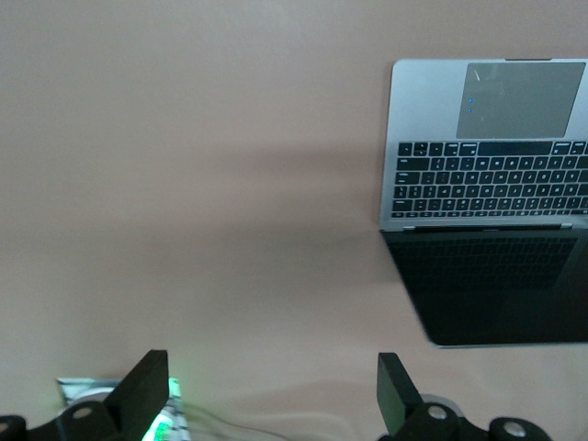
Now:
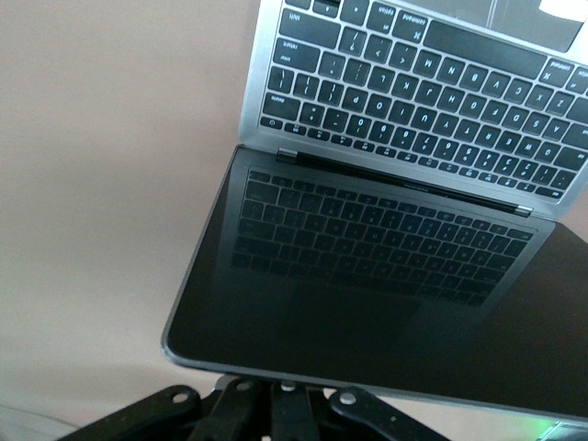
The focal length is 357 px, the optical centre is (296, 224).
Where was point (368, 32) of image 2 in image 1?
[445, 157]
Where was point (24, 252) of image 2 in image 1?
[255, 319]
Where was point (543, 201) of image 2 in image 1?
[578, 218]
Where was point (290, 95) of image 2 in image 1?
[407, 198]
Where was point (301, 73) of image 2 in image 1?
[411, 185]
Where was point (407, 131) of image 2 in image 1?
[478, 200]
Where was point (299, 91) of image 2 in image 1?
[411, 195]
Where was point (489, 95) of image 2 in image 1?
[523, 169]
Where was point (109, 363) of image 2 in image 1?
[305, 383]
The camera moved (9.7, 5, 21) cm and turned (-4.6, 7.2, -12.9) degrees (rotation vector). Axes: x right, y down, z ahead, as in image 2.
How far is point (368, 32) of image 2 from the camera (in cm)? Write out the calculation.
Match in image 1: (445, 157)
Lens distortion: small
Without the rotation = (445, 157) rotated by (4.6, -7.2, 12.9) degrees = (411, 160)
Shift in y = 160 - 32 = 128 px
Pixels from centre = 160 - 224 = -64 px
Depth = (focal length * move down - pixels from centre * move ahead) / shift = (357 * 5 - (-64) * 21) / 128 = (1785 - (-1344)) / 128 = 3129 / 128 = 24.4 cm
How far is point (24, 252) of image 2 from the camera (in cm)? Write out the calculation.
Match in image 1: (255, 319)
Lens distortion: small
Without the rotation = (255, 319) rotated by (4.6, -7.2, 12.9) degrees = (193, 275)
Shift in x = 193 - 24 = 169 px
Pixels from centre = 193 - 296 = -103 px
Depth = (focal length * move right - pixels from centre * move ahead) / shift = (357 * 9.7 - (-103) * 21) / 169 = (3462.9 - (-2163)) / 169 = 5625.9 / 169 = 33.3 cm
